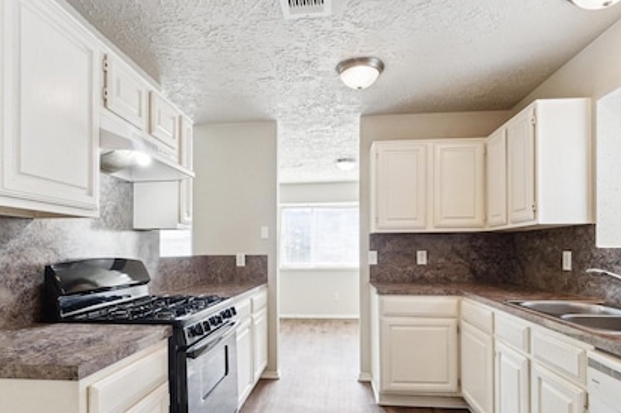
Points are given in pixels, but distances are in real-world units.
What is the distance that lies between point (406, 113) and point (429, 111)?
19 centimetres

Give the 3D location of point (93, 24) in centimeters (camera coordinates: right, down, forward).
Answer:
(-115, -94, 203)

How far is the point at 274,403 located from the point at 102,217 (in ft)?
6.13

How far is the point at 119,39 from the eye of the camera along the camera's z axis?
2191 mm

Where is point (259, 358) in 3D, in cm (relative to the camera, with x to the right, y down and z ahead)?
(-44, 131, 304)

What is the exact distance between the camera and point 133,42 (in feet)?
7.33

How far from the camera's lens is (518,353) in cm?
191

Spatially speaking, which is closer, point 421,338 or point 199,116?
point 421,338

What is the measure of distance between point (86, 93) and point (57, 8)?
0.29 metres

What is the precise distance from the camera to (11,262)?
149cm

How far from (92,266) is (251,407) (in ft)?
5.25

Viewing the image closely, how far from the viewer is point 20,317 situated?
1.50 metres

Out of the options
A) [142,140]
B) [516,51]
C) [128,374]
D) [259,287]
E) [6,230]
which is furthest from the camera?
[259,287]

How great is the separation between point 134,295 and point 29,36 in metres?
1.53

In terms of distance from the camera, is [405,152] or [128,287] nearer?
[128,287]

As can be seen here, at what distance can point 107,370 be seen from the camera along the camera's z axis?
110cm

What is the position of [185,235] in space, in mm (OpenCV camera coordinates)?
(-1167, 284, 3397)

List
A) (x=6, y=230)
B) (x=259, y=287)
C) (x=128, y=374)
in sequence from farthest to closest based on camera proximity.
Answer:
(x=259, y=287), (x=6, y=230), (x=128, y=374)

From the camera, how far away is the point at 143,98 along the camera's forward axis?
77.2 inches

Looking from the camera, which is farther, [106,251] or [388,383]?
[388,383]

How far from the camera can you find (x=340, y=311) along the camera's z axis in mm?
6411

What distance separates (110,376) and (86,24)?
5.86ft

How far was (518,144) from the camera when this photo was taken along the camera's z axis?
2.60m
